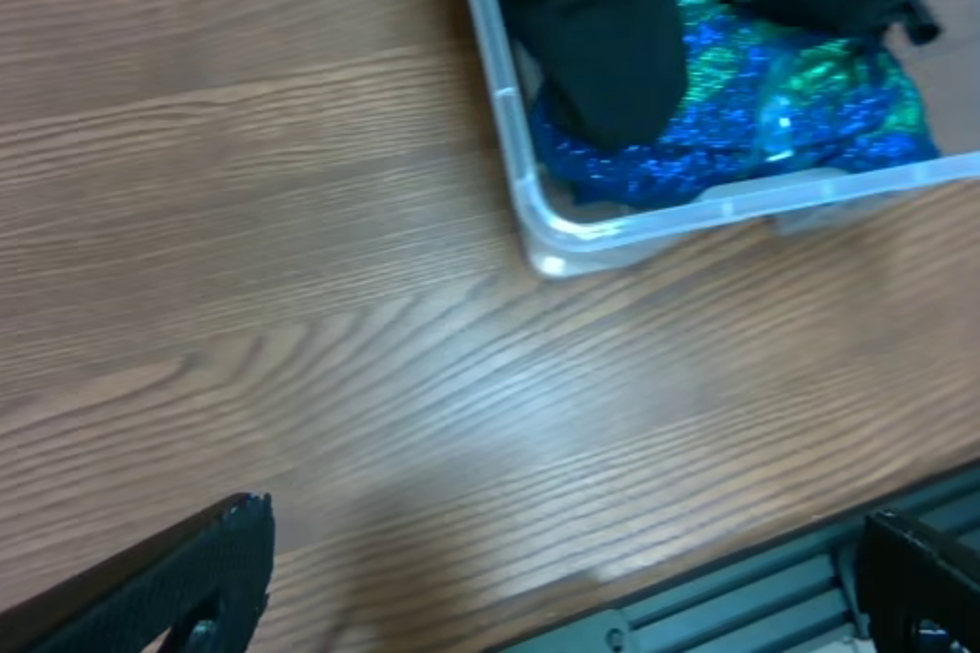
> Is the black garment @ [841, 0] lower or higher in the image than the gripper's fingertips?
Higher.
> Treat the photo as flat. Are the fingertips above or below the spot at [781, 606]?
Above.
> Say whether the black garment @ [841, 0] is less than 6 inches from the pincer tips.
No.
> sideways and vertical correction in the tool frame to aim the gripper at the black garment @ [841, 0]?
Right: 5.2 inches and up: 3.0 inches.
